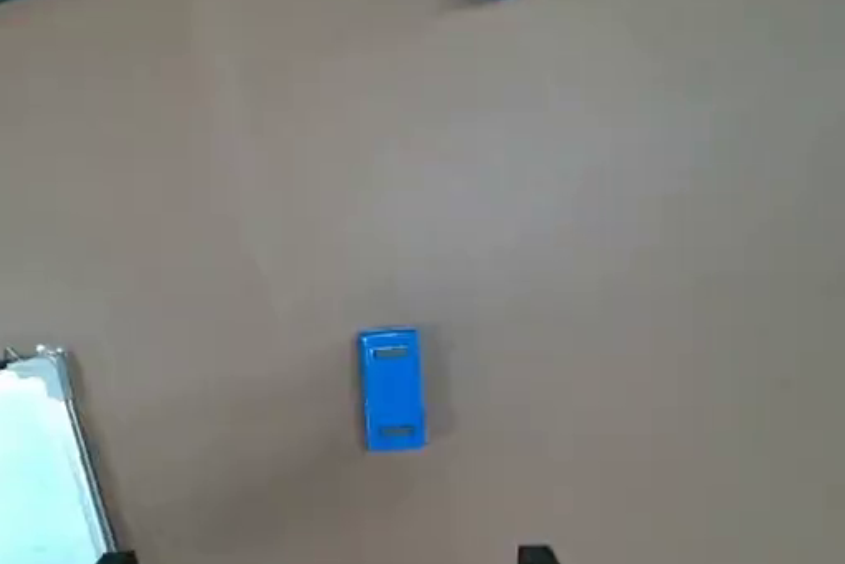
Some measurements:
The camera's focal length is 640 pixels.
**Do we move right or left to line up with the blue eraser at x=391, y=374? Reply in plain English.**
The blue eraser at x=391, y=374 is positioned to the gripper's right.

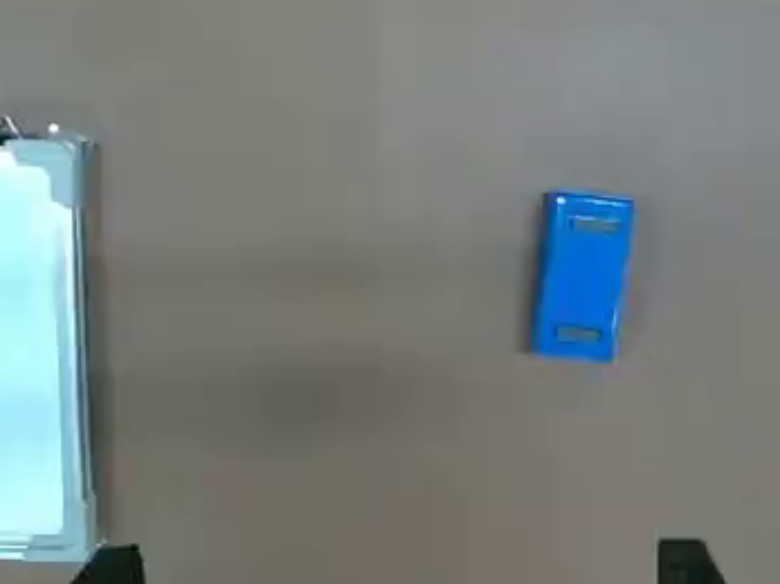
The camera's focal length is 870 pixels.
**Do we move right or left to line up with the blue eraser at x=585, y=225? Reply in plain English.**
The blue eraser at x=585, y=225 is positioned to the gripper's right.

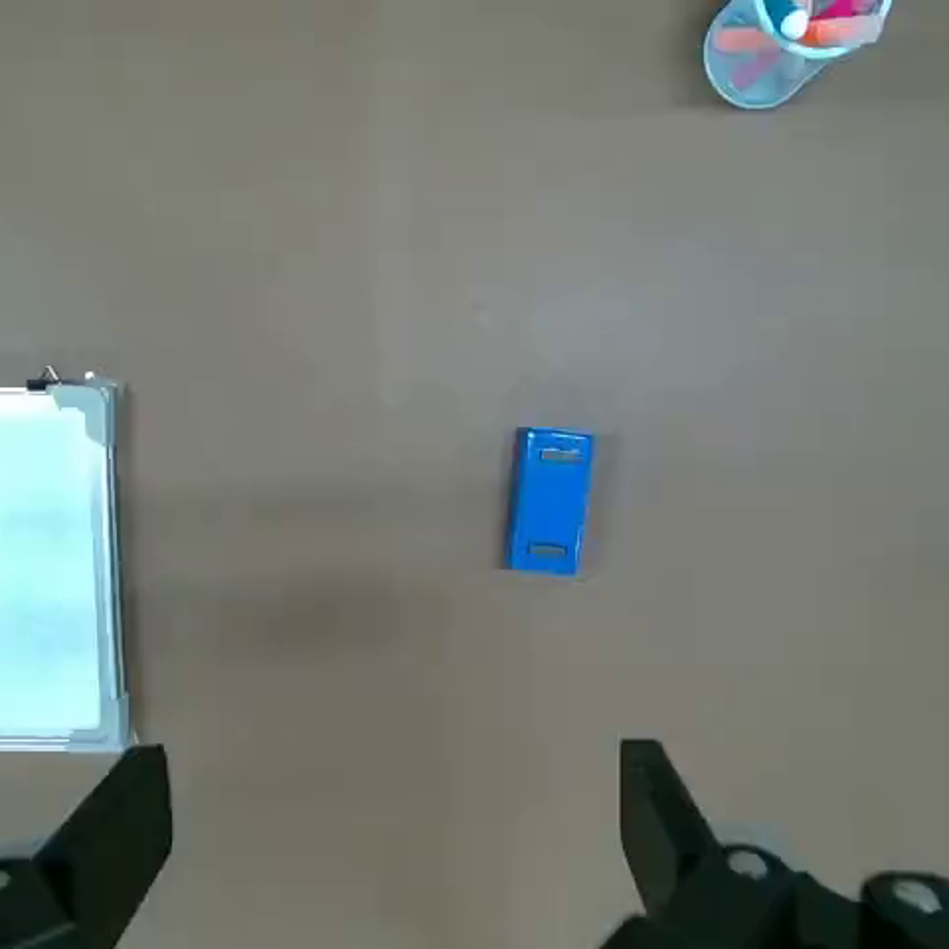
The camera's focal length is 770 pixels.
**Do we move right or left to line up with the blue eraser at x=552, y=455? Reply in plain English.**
The blue eraser at x=552, y=455 is positioned to the gripper's right.

